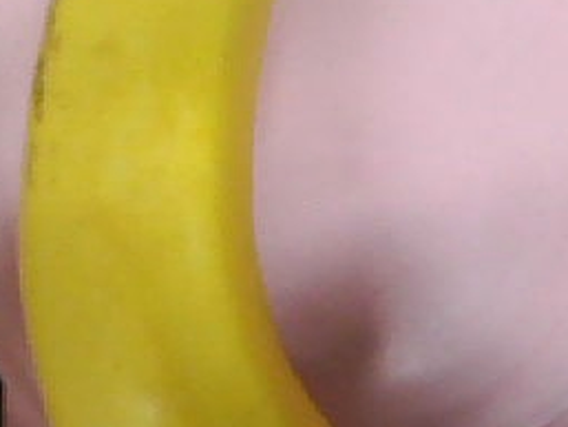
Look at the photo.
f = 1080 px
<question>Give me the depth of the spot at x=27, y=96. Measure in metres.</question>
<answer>It's 0.216 m away.</answer>
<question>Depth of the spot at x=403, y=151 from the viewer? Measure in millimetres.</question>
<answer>Estimated at 223 mm.</answer>
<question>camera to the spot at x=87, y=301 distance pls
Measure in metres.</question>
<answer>Close to 0.171 m.</answer>
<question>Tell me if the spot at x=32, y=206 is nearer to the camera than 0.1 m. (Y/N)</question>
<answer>N</answer>
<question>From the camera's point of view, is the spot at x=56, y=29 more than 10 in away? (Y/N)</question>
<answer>N</answer>
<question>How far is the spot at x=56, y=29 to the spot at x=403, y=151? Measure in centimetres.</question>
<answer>Estimated: 7.8 cm.</answer>
